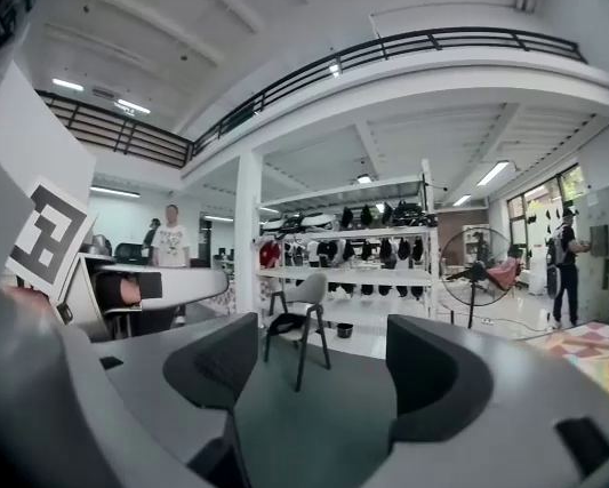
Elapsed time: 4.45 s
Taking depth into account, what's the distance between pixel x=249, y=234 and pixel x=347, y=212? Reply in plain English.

The actual distance between pixel x=249, y=234 and pixel x=347, y=212 is close to 1.26 m.

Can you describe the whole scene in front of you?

I'm looking into a bright, white, high-ceilinged indoor space with a railed upper level. A metal shelving rack full of items stands in the middle, with a chair in front of it and a large fan to its right. A few people are standing around, and my gripper's dark jaws are in the foreground.

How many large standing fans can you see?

One

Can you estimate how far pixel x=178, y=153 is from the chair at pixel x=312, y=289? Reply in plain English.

The distance from the chair at pixel x=312, y=289 to pixel x=178, y=153 is 4.18 m.

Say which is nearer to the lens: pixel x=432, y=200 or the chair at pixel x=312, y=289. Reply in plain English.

Between pixel x=432, y=200 and the chair at pixel x=312, y=289, the one closer to the camera is pixel x=432, y=200.

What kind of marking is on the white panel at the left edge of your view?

A black-and-white square marker pattern

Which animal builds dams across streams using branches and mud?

Beavers build dams across streams using branches and mud.

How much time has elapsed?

The elapsed time is 4.45 seconds.

